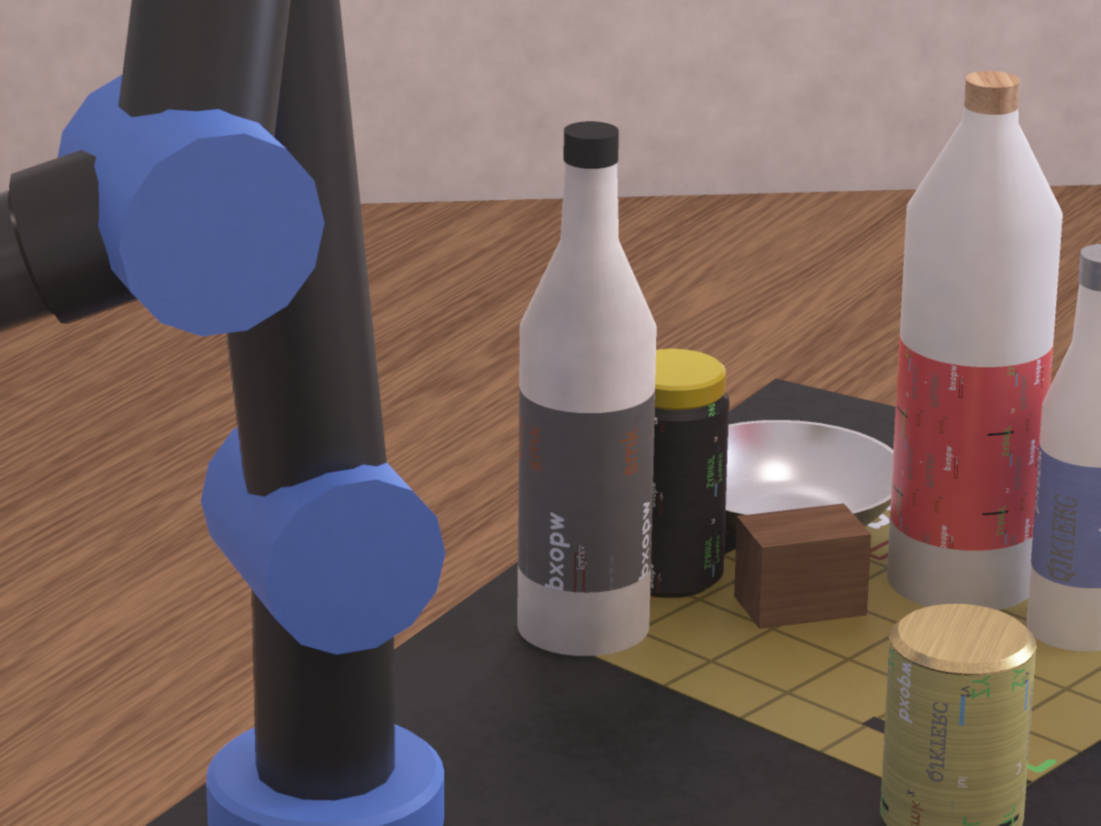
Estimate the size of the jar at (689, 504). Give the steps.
Actual span: about 14.3 cm
Edges: (687, 595), (693, 350)
Span in the image = sqrt((693 - 687)^2 + (595 - 350)^2) = 245 px
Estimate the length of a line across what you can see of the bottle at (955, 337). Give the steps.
Actual span: about 8.6 cm
Edges: (900, 335), (1052, 343)
Span in the image = sqrt((1052 - 900)^2 + (343 - 335)^2) = 152 px
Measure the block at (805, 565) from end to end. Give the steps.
Actual span: about 7.9 cm
Edges: (735, 573), (869, 558)
Span in the image = sqrt((869 - 735)^2 + (573 - 558)^2) = 135 px
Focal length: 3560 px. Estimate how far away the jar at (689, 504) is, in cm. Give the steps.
Depth = focal length * actual span / span in the image = 3560 * 14.3 / 245 = 207.8 cm
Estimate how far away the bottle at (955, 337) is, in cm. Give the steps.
Depth = focal length * actual span / span in the image = 3560 * 8.6 / 152 = 201.4 cm
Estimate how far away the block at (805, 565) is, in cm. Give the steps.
Depth = focal length * actual span / span in the image = 3560 * 7.9 / 135 = 208.3 cm
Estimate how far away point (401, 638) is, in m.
3.717
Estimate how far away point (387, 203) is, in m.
4.923
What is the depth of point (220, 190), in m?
1.533
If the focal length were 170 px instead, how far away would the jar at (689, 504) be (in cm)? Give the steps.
Depth = focal length * actual span / span in the image = 170 * 14.3 / 245 = 9.9 cm
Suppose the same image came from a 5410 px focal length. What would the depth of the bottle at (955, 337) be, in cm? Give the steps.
Depth = focal length * actual span / span in the image = 5410 * 8.6 / 152 = 306.1 cm
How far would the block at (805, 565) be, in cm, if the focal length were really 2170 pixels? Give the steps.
Depth = focal length * actual span / span in the image = 2170 * 7.9 / 135 = 127.0 cm
